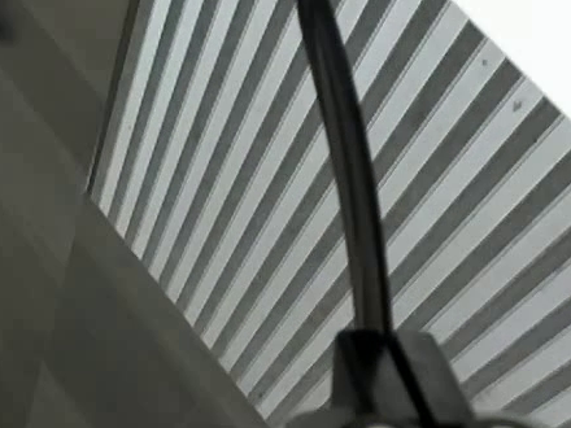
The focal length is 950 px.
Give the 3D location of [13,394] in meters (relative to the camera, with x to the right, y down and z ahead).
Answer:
(-1.086, 0.722, 3.694)

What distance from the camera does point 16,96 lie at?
2.427 m

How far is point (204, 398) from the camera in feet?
7.998

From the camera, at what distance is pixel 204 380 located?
2386 mm

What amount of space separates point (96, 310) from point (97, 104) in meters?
0.776

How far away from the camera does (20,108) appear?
2.434m

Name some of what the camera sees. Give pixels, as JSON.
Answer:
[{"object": "spoon handle", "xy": [348, 136]}]

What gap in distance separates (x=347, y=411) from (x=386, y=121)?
0.297 metres

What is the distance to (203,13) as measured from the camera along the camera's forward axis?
1.633 ft

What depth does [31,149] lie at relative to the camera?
2.498 meters

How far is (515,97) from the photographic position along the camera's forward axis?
1.240ft

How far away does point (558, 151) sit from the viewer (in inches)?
14.73

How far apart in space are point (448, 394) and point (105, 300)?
2522 mm

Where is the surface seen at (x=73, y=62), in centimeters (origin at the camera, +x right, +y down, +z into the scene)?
(-47.1, -33.3, 211.6)
